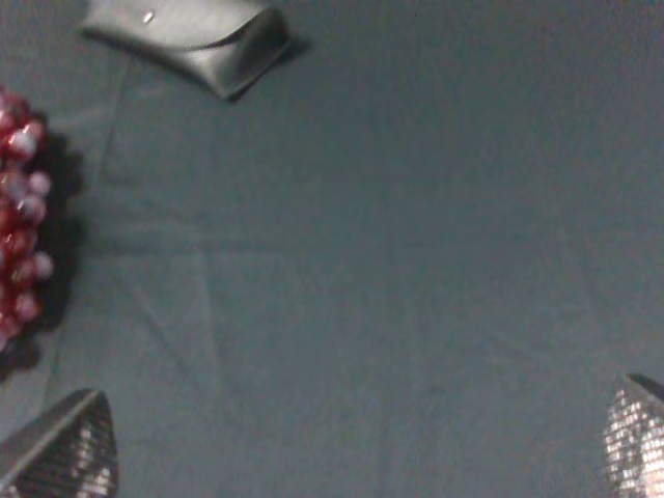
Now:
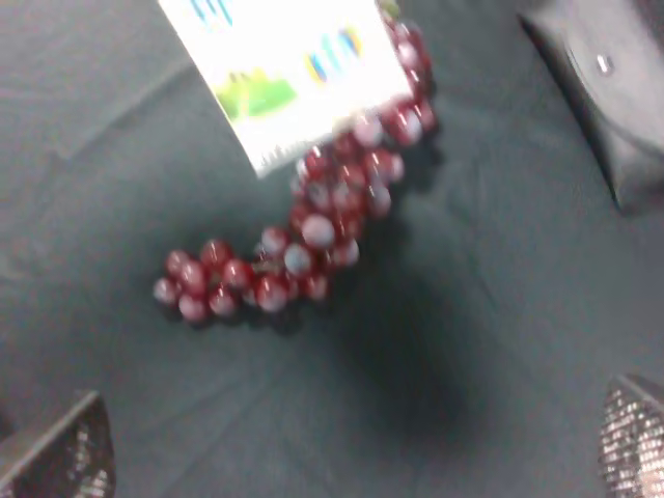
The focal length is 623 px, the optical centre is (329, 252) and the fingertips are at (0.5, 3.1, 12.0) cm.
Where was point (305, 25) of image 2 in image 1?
out of view
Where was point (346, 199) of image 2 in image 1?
out of view
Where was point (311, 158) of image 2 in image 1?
out of view
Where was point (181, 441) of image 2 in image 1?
out of view
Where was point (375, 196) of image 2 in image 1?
[22, 206]
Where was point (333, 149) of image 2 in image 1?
out of view
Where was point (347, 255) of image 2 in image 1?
[35, 268]
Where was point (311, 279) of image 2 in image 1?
[13, 304]
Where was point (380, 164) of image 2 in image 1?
[8, 182]
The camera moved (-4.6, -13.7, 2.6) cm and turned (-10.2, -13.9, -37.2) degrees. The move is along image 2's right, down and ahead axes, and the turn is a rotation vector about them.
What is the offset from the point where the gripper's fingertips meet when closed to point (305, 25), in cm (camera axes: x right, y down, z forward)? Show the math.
Match in image 1: out of view, so can't triangulate
Depth by eye ≈ 22.1 cm
Right of the camera = (x - centre x) · depth / focal length = (305 - 329) · 22.1 / 623 = -0.9 cm
Down from the camera = (y - centre y) · depth / focal length = (25 - 252) · 22.1 / 623 = -8.1 cm
From the fingertips = (right, down, depth) - fingertips = (-0.9, -8.1, 22.1) - (0.5, 3.1, 12.0) = (-1.4, -11.2, 10.1) cm
Would the fingertips close on that exact spot? no
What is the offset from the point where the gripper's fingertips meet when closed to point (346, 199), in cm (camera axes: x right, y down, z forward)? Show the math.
Match in image 1: out of view, so can't triangulate
Depth by eye ≈ 34.9 cm
Right of the camera = (x - centre x) · depth / focal length = (346 - 329) · 34.9 / 623 = 1.0 cm
Down from the camera = (y - centre y) · depth / focal length = (199 - 252) · 34.9 / 623 = -3.0 cm
From the fingertips = (right, down, depth) - fingertips = (1.0, -3.0, 34.9) - (0.5, 3.1, 12.0) = (0.5, -6.1, 22.9) cm
Would the fingertips close on that exact spot? no
